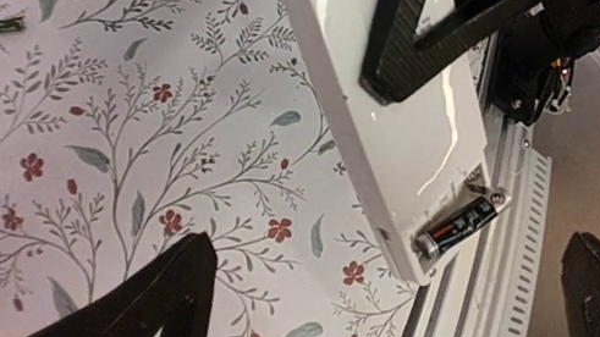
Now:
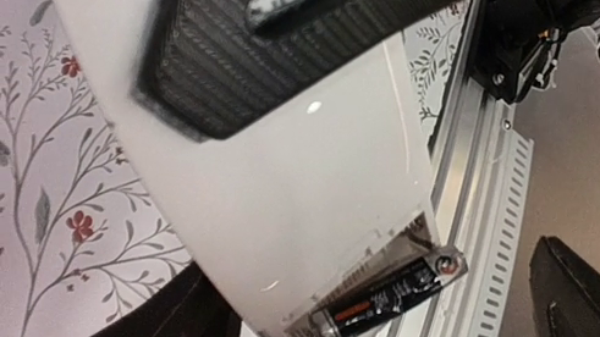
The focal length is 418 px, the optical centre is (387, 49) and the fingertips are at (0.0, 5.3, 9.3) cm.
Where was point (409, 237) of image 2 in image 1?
[469, 188]
